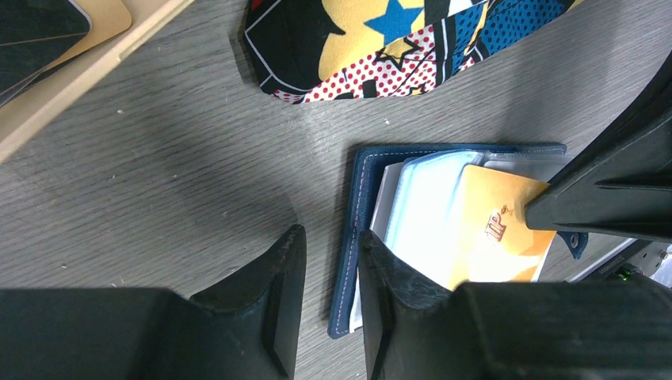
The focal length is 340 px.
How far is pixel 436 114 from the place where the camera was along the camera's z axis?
0.520 feet

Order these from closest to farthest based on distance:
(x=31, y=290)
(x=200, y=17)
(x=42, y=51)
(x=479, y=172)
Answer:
1. (x=31, y=290)
2. (x=42, y=51)
3. (x=200, y=17)
4. (x=479, y=172)

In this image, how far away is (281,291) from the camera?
0.081 meters

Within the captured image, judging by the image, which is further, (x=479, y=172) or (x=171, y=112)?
(x=479, y=172)

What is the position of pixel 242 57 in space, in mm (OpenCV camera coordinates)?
(-30, -44, 112)

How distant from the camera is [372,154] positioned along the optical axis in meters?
0.148

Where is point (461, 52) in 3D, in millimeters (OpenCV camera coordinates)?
(49, -55, 133)

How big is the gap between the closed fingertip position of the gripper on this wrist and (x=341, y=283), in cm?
3.4

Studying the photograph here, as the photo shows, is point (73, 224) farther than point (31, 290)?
Yes

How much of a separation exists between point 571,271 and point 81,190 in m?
0.363

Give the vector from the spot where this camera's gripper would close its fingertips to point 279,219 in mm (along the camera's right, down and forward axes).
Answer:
(-21, -6, -6)

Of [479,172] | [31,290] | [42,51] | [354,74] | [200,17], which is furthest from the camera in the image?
[479,172]

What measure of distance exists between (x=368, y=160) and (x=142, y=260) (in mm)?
96

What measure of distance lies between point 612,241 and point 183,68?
15.33 inches

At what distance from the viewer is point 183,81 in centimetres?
10.7

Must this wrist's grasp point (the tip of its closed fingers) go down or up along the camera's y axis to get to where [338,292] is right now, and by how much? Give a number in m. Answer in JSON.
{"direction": "down", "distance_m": 0.032}

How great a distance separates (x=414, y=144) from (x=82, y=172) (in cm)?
12.8

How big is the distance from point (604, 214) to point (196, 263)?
0.587 ft

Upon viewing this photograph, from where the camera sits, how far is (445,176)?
16.8 cm

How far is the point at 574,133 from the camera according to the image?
21.8 cm

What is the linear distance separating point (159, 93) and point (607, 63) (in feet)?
0.798

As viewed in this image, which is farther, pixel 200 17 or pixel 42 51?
pixel 200 17

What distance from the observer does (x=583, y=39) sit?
0.185 m

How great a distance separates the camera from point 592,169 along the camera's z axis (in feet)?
0.482

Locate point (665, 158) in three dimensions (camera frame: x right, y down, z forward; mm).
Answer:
(130, -13, 134)

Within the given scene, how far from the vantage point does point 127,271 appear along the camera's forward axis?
0.123 m

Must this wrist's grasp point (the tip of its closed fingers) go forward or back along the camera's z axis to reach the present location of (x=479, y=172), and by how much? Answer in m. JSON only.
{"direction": "forward", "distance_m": 0.023}
